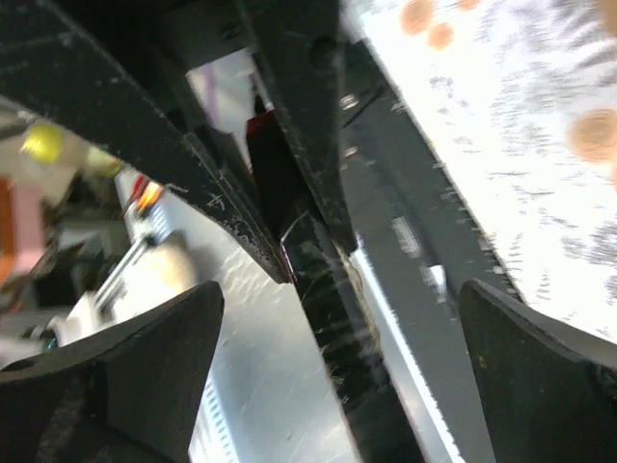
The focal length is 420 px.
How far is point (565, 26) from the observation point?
1.045 feet

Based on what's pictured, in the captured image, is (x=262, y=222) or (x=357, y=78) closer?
(x=262, y=222)

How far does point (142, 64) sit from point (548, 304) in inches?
13.40

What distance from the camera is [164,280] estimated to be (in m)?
0.637

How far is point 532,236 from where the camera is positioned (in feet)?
1.090

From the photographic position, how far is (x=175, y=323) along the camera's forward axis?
0.109m

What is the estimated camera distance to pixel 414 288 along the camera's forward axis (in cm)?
40.5

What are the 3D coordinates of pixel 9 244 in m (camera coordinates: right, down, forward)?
(-1.111, 0.049, 1.633)

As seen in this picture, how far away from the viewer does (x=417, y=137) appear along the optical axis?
16.13 inches

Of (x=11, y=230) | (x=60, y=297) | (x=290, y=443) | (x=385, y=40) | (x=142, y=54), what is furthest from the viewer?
(x=60, y=297)

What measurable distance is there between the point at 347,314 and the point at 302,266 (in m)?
0.020

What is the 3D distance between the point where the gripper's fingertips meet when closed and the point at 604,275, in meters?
0.259

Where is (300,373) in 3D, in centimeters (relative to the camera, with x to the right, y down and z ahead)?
(-0.9, 17.7, 51.8)

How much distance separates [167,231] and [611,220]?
2.151ft

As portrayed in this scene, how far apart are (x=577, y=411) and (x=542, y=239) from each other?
296 millimetres

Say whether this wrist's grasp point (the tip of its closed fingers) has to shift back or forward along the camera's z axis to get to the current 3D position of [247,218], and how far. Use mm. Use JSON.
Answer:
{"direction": "back", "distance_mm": 26}

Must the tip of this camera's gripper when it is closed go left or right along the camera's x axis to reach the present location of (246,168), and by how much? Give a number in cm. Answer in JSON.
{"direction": "left", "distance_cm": 3.1}

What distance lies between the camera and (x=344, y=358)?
0.377ft

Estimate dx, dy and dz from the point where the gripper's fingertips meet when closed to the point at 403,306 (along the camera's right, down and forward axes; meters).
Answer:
(0.084, 0.055, 0.264)

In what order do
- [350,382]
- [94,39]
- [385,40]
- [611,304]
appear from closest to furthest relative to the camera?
1. [94,39]
2. [350,382]
3. [611,304]
4. [385,40]

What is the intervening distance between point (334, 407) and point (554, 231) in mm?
310

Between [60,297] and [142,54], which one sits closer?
[142,54]

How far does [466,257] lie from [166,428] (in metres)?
0.324

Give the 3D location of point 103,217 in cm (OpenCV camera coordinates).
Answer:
(-91.5, -6.2, 194.4)

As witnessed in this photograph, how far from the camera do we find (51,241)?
173.1 cm

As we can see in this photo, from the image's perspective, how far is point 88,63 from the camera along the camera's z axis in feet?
0.242
